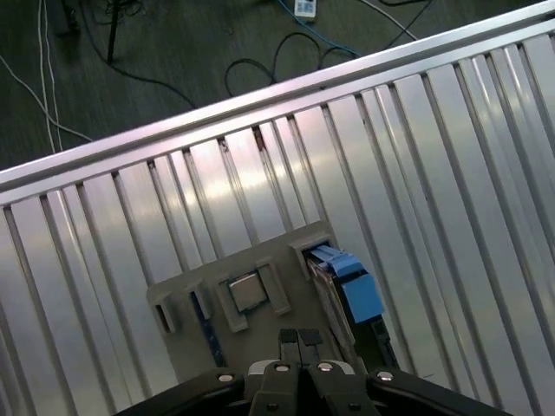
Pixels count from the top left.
Report the depth value at pixel x=475, y=148. In centimeters, please. Roughly is fine. Just the number.
Answer: 39
Find the real distance, not the image one, between the disk seen at x=339, y=290 and pixel x=127, y=78. In centimeters, please. Roughly is fine. Just the number.
Answer: 125
Please compute the straight-line distance between pixel x=22, y=71 and pixel x=249, y=321. In centimeters, please. Roughly is fine. Just the number.
Answer: 135
How far from pixel x=46, y=181 is pixel x=202, y=33 (centimeters)? Roughly is fine. Just the number.
Answer: 105
What's the z-distance of the disk seen at x=339, y=290 from the camera (centimeters)? Roughly is fine. Just the number.
Answer: 22
Find the depth of pixel x=334, y=114. In centimeters, please. Roughly is fine. Just the number.
Answer: 38
Ranking pixel x=249, y=321 and pixel x=22, y=71 by distance from the camera, which comes out farther?
Answer: pixel x=22, y=71
How far do you reckon pixel x=334, y=114 is from pixel x=475, y=148 (centimeters)? Roughly is fine. Just the number.
Answer: 17
